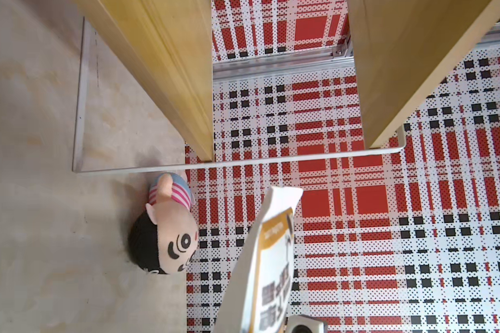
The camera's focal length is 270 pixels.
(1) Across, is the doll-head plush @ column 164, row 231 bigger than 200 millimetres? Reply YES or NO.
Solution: NO
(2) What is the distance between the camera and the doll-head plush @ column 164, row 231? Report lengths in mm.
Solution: 389 millimetres
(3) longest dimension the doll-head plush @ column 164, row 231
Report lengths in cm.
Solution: 15.3 centimetres
